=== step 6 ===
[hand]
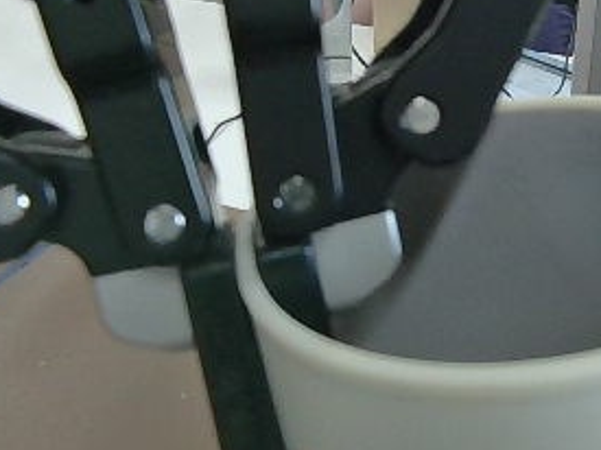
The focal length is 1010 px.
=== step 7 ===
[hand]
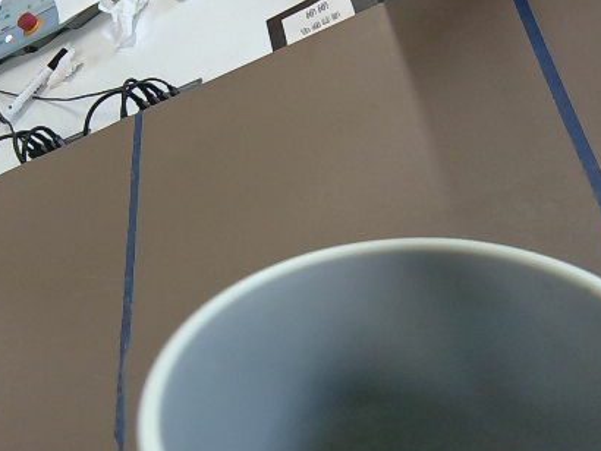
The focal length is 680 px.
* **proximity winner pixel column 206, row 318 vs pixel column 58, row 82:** Pixel column 206, row 318
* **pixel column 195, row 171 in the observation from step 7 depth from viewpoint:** 0.649 m
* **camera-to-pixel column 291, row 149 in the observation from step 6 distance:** 0.146 m
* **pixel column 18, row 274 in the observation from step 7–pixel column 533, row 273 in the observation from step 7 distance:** 0.654 m
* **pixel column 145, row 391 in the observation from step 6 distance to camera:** 0.632 m
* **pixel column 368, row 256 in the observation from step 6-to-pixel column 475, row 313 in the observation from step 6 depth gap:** 0.044 m
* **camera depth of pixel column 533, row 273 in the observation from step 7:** 0.136 m
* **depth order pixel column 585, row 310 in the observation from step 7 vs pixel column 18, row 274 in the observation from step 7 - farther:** Pixel column 18, row 274 in the observation from step 7
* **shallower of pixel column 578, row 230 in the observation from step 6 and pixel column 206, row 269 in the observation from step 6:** Pixel column 206, row 269 in the observation from step 6
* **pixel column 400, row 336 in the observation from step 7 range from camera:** 0.151 m
